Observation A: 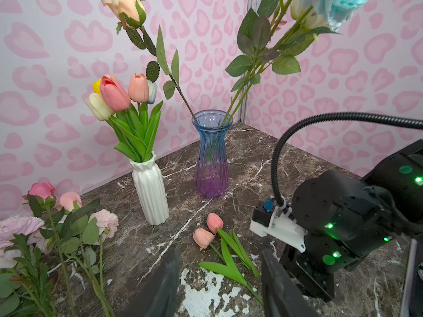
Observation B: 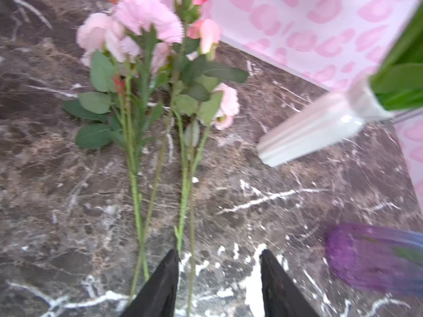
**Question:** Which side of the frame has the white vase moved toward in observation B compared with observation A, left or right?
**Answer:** right

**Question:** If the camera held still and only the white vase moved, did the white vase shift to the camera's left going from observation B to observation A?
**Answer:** yes

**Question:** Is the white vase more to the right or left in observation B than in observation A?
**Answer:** right

